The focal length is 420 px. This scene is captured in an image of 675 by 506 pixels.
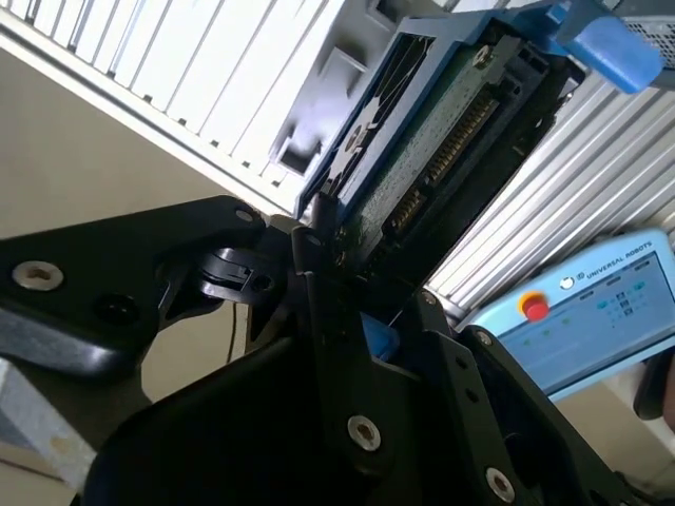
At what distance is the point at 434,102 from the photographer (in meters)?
0.128

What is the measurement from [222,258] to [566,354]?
1.998ft

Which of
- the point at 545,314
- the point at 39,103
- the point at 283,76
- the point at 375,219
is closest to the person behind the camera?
the point at 375,219

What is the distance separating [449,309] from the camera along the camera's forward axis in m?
0.575

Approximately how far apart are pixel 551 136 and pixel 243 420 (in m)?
0.488

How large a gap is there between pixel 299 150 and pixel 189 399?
16.18 inches

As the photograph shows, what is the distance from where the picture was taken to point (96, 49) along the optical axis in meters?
0.418

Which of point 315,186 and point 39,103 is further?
point 39,103

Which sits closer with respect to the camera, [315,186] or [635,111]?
[315,186]

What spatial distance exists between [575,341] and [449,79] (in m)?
0.561

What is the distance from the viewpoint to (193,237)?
0.094 meters

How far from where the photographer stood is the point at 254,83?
17.06 inches

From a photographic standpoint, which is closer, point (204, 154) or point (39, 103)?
point (204, 154)

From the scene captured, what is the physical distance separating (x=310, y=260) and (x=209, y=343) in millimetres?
1489

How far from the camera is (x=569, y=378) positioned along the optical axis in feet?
1.976

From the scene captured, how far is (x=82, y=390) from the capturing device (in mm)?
64

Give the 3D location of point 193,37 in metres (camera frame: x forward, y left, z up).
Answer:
(0.412, 0.141, 0.213)

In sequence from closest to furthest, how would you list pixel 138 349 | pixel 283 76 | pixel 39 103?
pixel 138 349 → pixel 283 76 → pixel 39 103

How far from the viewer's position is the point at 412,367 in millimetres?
106

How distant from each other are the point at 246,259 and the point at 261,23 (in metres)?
0.376

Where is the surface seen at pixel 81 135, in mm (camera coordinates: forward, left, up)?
(1261, 774, 353)

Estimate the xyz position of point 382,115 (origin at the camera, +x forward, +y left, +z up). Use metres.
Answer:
(0.167, -0.019, 0.054)

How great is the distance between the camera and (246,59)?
0.422m
